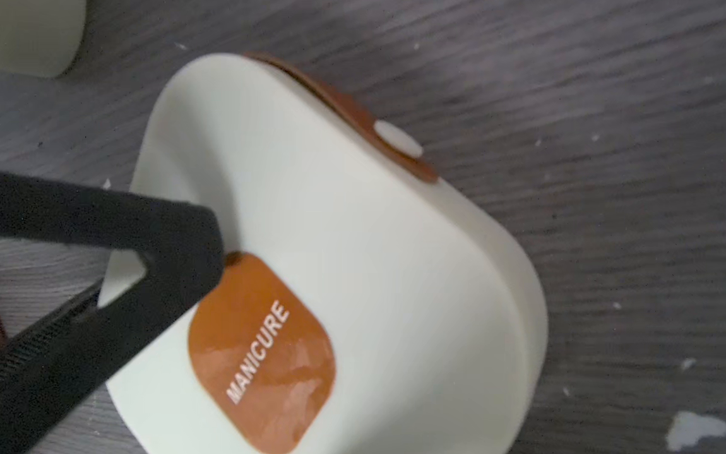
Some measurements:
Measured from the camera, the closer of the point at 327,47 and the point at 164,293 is the point at 164,293.
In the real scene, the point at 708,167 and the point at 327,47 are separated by 9 centimetres, point to point.
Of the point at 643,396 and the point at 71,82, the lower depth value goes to the point at 643,396.
